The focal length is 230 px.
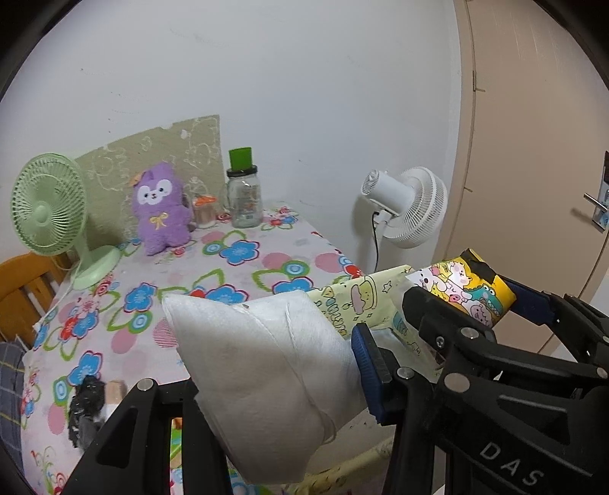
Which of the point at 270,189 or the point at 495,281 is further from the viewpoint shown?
the point at 270,189

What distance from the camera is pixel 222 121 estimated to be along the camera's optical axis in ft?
1.65

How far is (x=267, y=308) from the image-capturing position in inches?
3.69

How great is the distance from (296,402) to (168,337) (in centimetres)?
29.4

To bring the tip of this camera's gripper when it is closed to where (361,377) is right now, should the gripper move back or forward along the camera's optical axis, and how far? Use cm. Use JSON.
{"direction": "back", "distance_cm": 3.9}

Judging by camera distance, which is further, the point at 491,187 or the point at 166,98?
the point at 491,187

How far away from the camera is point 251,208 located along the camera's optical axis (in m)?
0.52

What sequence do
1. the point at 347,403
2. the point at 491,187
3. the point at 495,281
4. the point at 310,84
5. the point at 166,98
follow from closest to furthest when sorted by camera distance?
the point at 347,403
the point at 495,281
the point at 166,98
the point at 310,84
the point at 491,187

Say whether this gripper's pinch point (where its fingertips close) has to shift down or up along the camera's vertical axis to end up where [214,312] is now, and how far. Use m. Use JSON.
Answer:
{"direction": "up", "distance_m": 0.020}

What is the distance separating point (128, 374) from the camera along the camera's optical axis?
221 millimetres

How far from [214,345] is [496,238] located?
1.18 metres

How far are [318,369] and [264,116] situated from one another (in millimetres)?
654

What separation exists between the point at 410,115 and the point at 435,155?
269 millimetres

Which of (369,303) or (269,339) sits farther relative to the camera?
(369,303)

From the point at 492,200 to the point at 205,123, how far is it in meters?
1.14

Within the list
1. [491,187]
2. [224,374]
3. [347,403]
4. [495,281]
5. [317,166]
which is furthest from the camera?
[491,187]

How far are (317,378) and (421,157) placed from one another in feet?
3.47

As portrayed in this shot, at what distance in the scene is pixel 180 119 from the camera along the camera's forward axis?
0.45 meters

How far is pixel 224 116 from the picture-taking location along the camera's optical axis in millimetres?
496

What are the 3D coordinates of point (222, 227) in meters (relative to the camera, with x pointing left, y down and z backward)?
(0.212, -0.098, -0.556)

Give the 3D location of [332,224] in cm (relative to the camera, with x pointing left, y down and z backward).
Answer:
(-9.2, -15.2, -84.5)

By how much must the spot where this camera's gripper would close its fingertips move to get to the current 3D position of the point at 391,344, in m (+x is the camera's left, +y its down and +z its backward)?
(-0.106, 0.063, -0.138)

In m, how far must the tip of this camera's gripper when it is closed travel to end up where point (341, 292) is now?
0.10

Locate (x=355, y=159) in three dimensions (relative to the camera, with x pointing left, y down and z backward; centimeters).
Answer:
(-16.5, -36.7, -73.9)

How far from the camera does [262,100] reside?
1.676 feet

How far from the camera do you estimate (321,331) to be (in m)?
0.10

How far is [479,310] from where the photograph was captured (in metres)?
0.10
